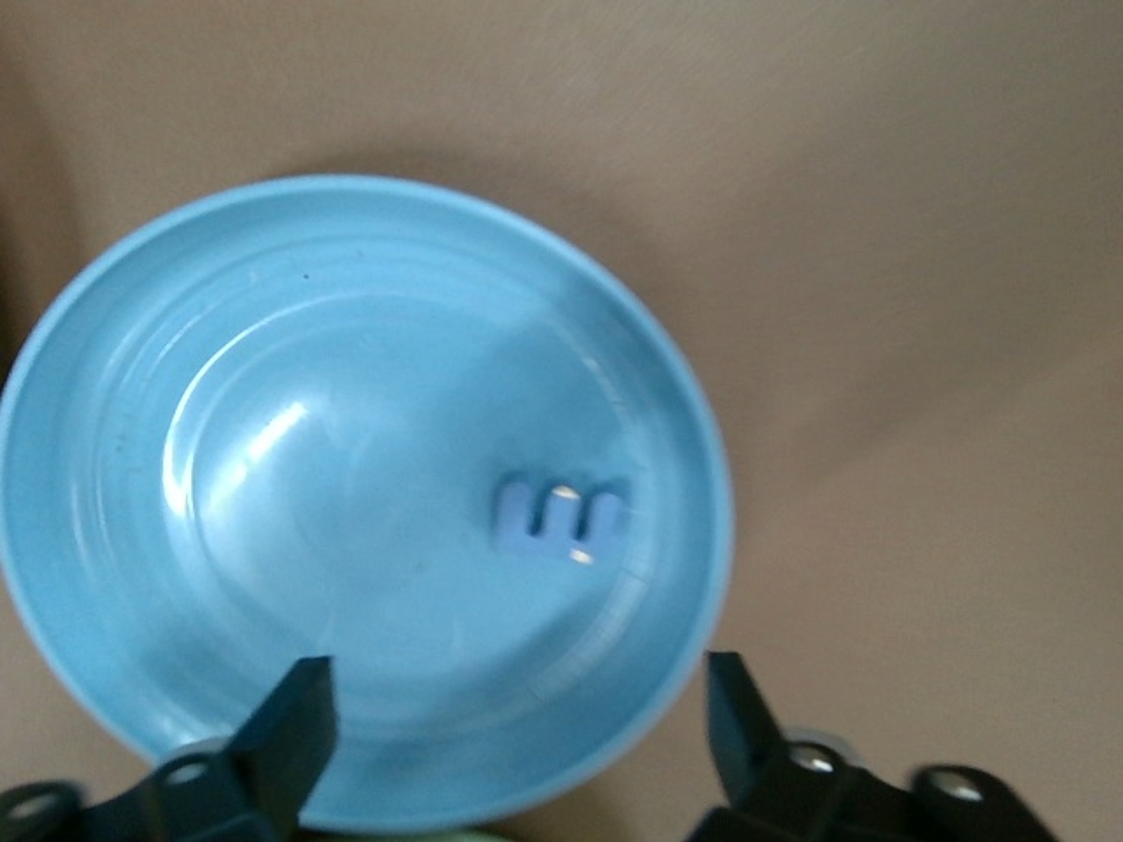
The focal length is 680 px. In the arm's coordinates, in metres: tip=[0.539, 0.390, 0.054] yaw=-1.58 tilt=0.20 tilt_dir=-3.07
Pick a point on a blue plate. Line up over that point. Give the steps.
Blue plate: pixel (274, 416)
Going straight down, the gripper lands at: (526, 564)
Error right in the image ≈ -0.071 m
Error up in the image ≈ 0.049 m
Image right, in the arm's axes = (cos(yaw), sin(yaw)) = (cos(-1.58), sin(-1.58)) = (-0.009, -1.000)
Image up, in the arm's axes = (-sin(yaw), cos(yaw)) = (1.000, -0.009)
Move = error right * image right + error up * image up = -0.071 * (-0.009, -1.000) + 0.049 * (1.000, -0.009) = (0.050, 0.071) m
New position = tip + move = (0.539, 0.390) + (0.050, 0.071) = (0.589, 0.461) m
Distance to move = sqrt(0.050^2 + 0.071^2) = 0.087 m
Lined up to begin with (within 0.02 m)? 0.087 >= 0.02, so no
